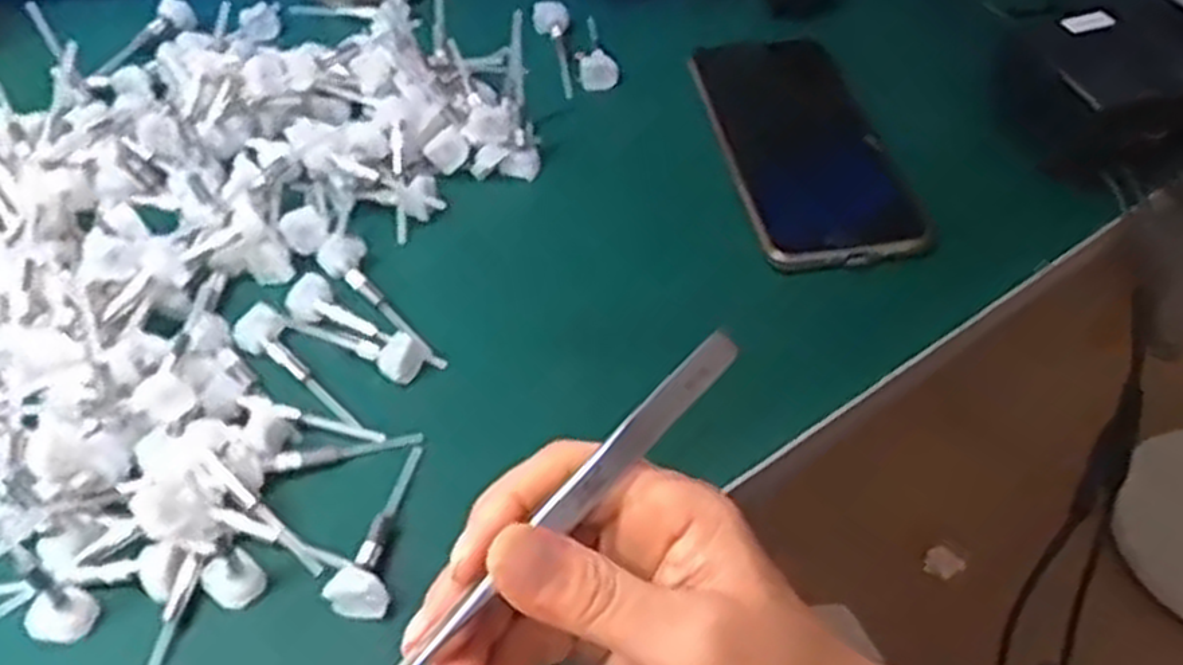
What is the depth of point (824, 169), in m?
0.50
